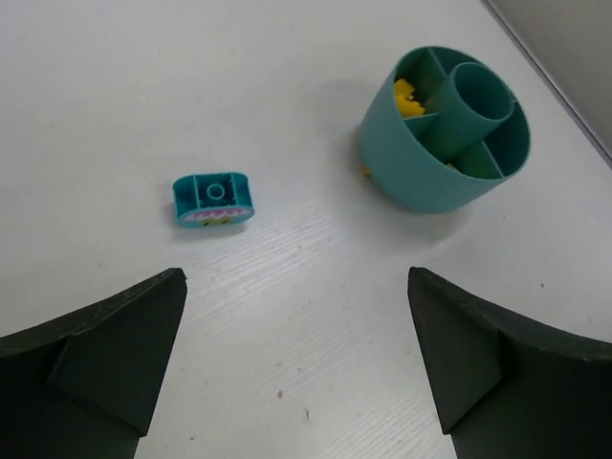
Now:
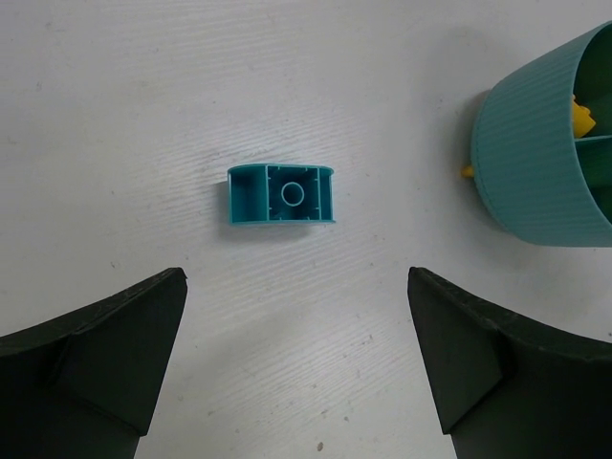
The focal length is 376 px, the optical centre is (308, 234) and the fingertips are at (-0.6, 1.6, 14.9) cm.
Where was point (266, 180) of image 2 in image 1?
[194, 182]
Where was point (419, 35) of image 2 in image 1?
[310, 89]
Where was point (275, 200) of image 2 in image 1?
[204, 197]
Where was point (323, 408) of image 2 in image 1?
[277, 362]
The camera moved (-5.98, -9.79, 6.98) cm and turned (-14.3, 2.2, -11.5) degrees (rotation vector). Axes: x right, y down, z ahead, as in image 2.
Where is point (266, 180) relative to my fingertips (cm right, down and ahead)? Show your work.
Match in image 1: (194, 182)
Lens distortion: small
Without the rotation = (194, 182) rotated by (14.3, -2.2, 11.5) degrees = (192, 54)
Disparity in y = 54 - 180 = -126 px
Pixels from centre = 54 - 234 = -180 px
Depth = (focal length * move down - pixels from centre * move ahead) / disparity = (376 * (-9.79) - (-180) * 6.98) / (-126) = (-3681.04 - (-1256.4)) / (-126) = -2424.64 / (-126) = 19.2 cm
Right of the camera = (x - centre x) * depth / focal length = (266 - 308) * 19.2 / 376 = -2.1 cm
Down from the camera = (y - centre y) * depth / focal length = (180 - 234) * 19.2 / 376 = -2.8 cm
Offset = (right, down, depth) - fingertips = (-2.1, -2.8, 19.2) - (-0.6, 1.6, 14.9) = (-1.5, -4.4, 4.3) cm
Between the fingers? no
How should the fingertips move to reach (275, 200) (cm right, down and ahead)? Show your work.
Match in image 1: (204, 197)
Lens distortion: small
Without the rotation = (204, 197) rotated by (14.3, -2.2, 11.5) degrees = (201, 74)
Disparity in y = 74 - 200 = -126 px
Pixels from centre = 74 - 234 = -160 px
Depth = (focal length * move down - pixels from centre * move ahead) / disparity = (376 * (-9.79) - (-160) * 6.98) / (-126) = (-3681.04 - (-1116.8)) / (-126) = -2564.24 / (-126) = 20.4 cm
Right of the camera = (x - centre x) * depth / focal length = (275 - 308) * 20.4 / 376 = -1.8 cm
Down from the camera = (y - centre y) * depth / focal length = (200 - 234) * 20.4 / 376 = -1.8 cm
Offset = (right, down, depth) - fingertips = (-1.8, -1.8, 20.4) - (-0.6, 1.6, 14.9) = (-1.2, -3.4, 5.5) cm
Between the fingers? no
